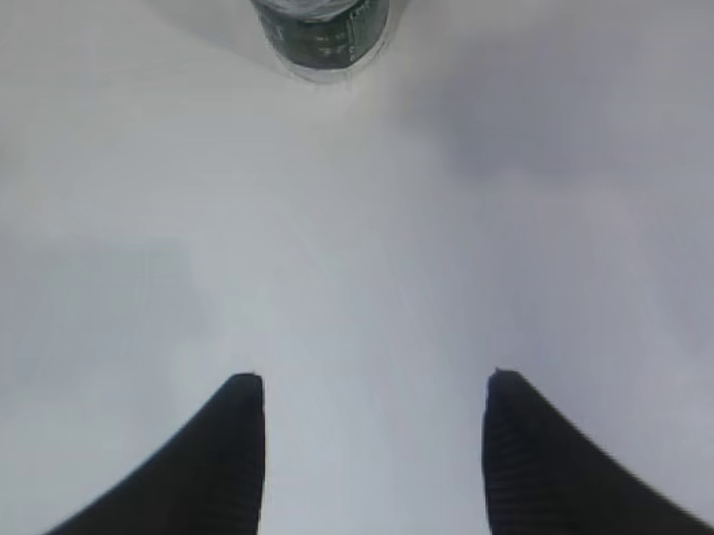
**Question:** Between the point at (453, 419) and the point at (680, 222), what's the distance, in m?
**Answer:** 0.14m.

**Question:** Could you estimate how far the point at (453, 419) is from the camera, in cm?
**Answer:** 31cm.

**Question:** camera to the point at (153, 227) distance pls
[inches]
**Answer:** 13in.

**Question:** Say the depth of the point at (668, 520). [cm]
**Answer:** 8cm.

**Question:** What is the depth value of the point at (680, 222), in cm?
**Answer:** 31cm.

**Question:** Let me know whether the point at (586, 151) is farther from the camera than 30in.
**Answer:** No.

